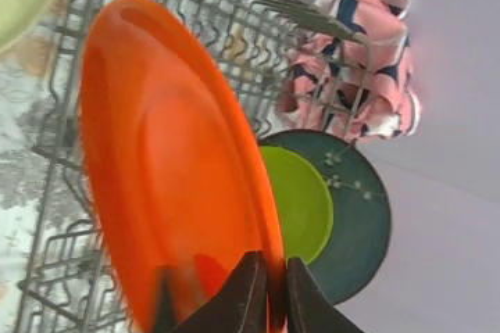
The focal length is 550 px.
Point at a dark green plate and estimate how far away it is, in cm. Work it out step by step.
Location: (346, 267)
Endpoints: (308, 131), (368, 282)
Apparent size = √((368 - 308)² + (282 - 131)²) = 162 px
Physical size ≈ 18.4 cm
Depth = focal length × physical size / apparent size = 550 × 18.4 / 162 = 62.5 cm
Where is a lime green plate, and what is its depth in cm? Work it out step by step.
Location: (303, 197)
Endpoints: (290, 151), (316, 258)
Apparent size = √((316 - 290)² + (258 - 151)²) = 110 px
Physical size ≈ 12.4 cm
Depth = focal length × physical size / apparent size = 550 × 12.4 / 110 = 62.0 cm
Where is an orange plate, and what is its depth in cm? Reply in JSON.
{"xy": [182, 194], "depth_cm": 17.7}
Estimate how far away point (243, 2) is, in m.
0.560
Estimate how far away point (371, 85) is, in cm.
70.6
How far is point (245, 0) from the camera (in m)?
0.559
